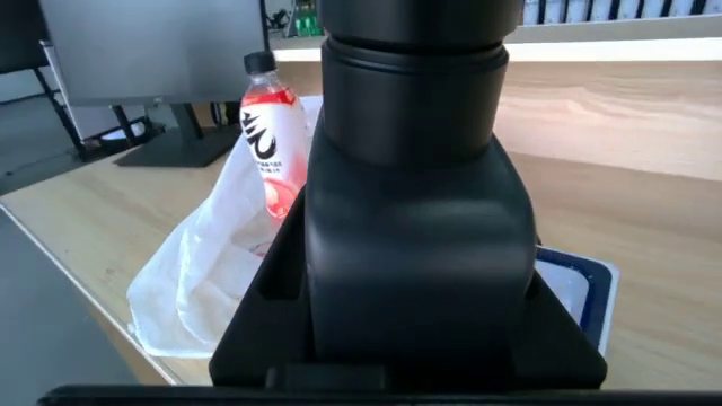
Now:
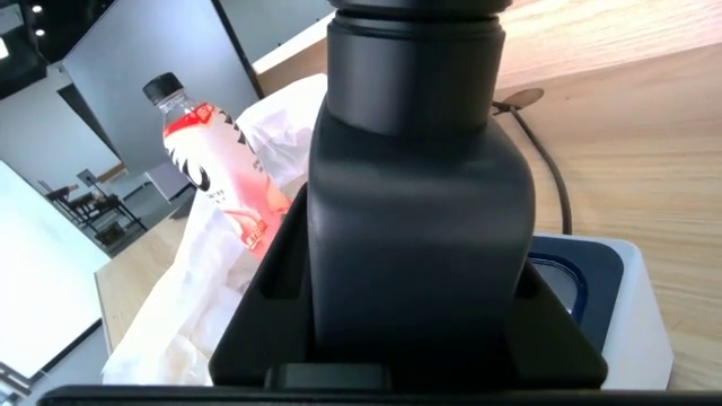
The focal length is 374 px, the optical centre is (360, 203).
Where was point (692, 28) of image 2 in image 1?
[605, 150]
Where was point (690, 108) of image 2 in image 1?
[601, 199]
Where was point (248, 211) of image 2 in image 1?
[291, 185]
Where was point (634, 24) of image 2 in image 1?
[576, 135]
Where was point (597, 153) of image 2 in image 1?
[547, 212]
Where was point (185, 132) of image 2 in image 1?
[270, 106]
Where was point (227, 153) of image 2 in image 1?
[296, 134]
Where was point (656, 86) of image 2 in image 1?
[581, 179]
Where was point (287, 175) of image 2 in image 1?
hidden
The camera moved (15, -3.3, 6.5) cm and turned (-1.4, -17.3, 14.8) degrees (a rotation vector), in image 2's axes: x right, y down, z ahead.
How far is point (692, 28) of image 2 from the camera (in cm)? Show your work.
Same point in image 1: (605, 150)
Lens distortion: small
Without the rotation = (605, 150) rotated by (1.4, 17.3, -14.8) degrees = (781, 26)
Disparity in x = 781 - 692 = 89 px
Pixels from centre = 781 - 360 = 421 px
Depth = (focal length × move right - pixels from centre × move ahead) / disparity = (374 × 15 - 421 × 6.5) / 89 = (5610 - 2736.5) / 89 = 2873.5 / 89 = 32.3 cm
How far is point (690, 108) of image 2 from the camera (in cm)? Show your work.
Same point in image 1: (601, 199)
Lens distortion: small
Without the rotation = (601, 199) rotated by (1.4, 17.3, -14.8) degrees = (792, 89)
Disparity in x = 792 - 690 = 102 px
Pixels from centre = 792 - 360 = 432 px
Depth = (focal length × move right - pixels from centre × move ahead) / disparity = (374 × 15 - 432 × 6.5) / 102 = (5610 - 2808) / 102 = 2802 / 102 = 27.5 cm
